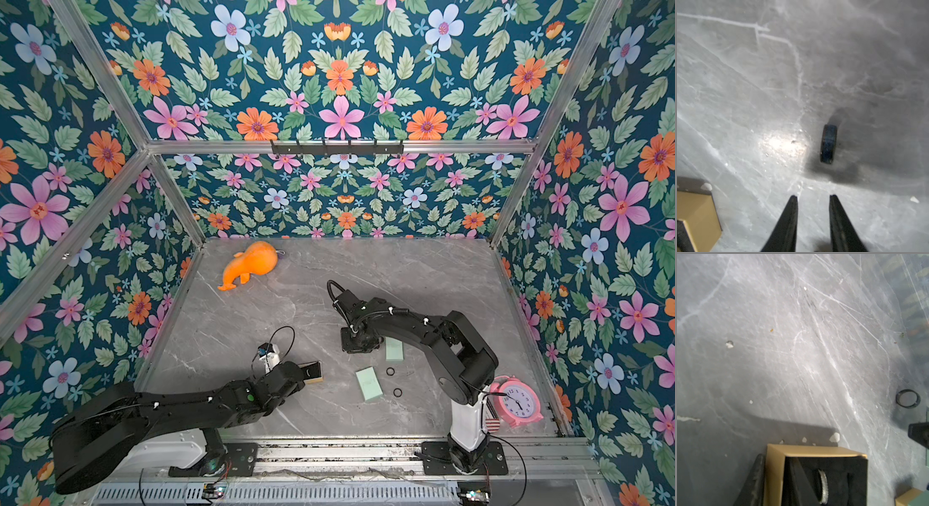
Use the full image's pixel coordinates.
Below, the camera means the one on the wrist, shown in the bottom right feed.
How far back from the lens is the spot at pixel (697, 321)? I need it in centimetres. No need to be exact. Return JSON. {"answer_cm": 8}
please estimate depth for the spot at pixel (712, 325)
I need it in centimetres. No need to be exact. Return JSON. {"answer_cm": 8}
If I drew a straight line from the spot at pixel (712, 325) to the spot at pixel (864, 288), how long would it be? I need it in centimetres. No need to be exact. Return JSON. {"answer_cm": 20}
